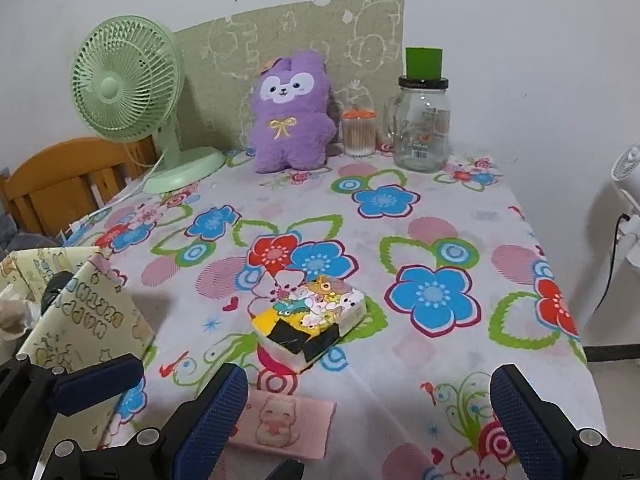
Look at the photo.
The yellow patterned box @ column 297, row 330 vs the purple plush toy: which is smaller in real life?
Answer: The yellow patterned box
Should the green fan be moved right or left so that it lands in the horizontal middle of the photo?
Answer: Right
In the image, to move the green fan to the yellow patterned box @ column 297, row 330, is the direction down or up?
Answer: Down
which direction does the yellow patterned box @ column 297, row 330 need to be dragged to reach the green fan, right or left?
Answer: Left
Does moving the purple plush toy to where the yellow patterned box @ column 297, row 330 is mean moving it farther from the camera or closer to the camera?
Answer: Closer
To end up at the green fan, should the purple plush toy be nudged left or right?
Answer: Left
In this photo, which way must the purple plush toy travel vertically to reach the yellow patterned box @ column 297, row 330: up or down?
Answer: Down
